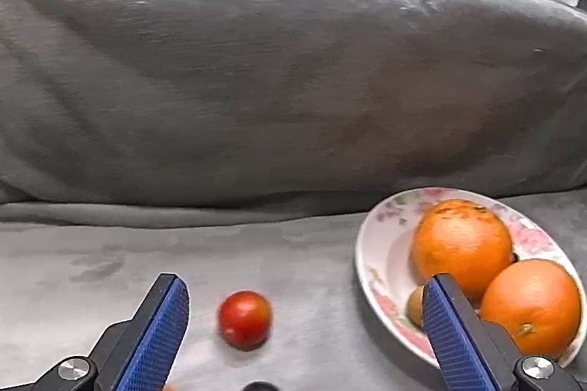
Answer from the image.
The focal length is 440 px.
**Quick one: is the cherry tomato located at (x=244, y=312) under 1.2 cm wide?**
no

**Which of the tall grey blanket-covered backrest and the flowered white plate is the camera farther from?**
the flowered white plate

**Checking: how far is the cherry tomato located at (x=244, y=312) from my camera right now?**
about 23 cm

